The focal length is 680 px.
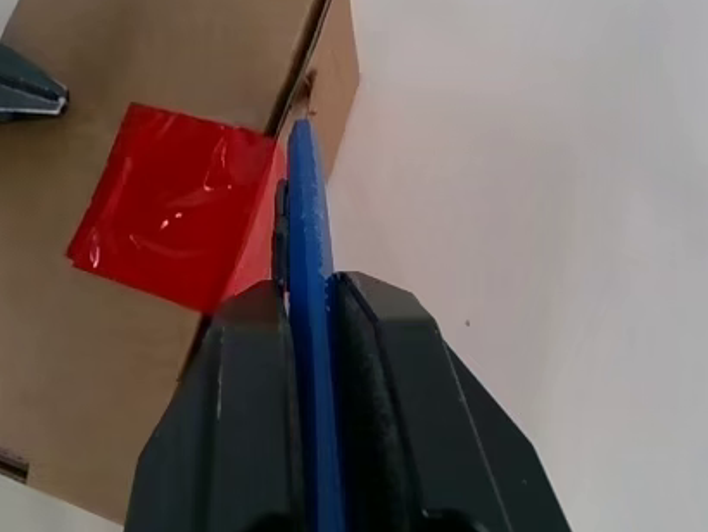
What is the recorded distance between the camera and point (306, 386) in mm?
75

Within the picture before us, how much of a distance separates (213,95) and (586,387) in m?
0.13

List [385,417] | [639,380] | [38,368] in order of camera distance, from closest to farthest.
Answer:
1. [385,417]
2. [38,368]
3. [639,380]

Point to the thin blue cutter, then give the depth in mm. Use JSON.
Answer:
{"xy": [311, 261], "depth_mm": 91}

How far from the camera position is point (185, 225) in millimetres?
149

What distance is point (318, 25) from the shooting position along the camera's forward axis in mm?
164

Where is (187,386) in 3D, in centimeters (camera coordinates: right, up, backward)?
(-1.7, -1.2, -6.7)

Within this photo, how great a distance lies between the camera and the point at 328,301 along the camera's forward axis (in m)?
0.09

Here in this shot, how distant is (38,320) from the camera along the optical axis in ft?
0.49

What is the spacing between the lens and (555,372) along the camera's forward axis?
0.665 feet

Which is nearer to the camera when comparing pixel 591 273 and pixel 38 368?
pixel 38 368

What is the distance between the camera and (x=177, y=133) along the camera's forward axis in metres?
0.16

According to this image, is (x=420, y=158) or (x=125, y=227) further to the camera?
(x=420, y=158)

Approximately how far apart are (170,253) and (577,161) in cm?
13.3

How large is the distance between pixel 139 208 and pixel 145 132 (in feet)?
0.06

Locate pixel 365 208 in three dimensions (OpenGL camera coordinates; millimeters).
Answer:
(3, 19, -223)

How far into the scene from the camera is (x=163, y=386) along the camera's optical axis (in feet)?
0.46
